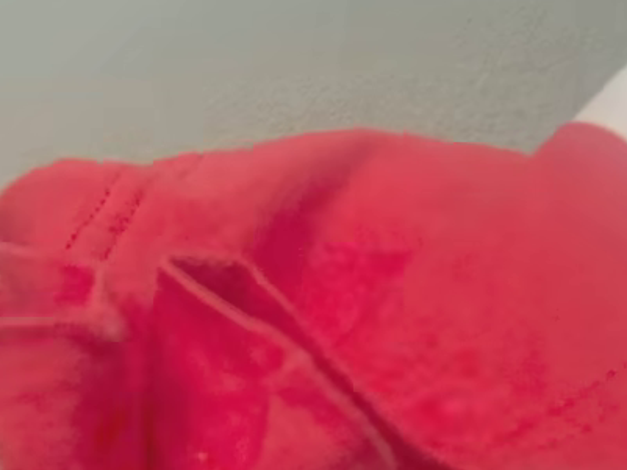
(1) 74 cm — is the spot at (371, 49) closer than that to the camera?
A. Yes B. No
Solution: A
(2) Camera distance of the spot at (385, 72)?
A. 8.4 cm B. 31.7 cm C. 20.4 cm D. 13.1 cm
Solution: B
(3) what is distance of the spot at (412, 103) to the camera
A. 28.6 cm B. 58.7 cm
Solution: A
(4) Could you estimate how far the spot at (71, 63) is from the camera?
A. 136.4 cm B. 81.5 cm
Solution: B
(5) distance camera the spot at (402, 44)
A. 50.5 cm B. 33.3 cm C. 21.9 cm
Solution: B
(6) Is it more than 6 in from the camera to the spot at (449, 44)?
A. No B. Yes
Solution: B
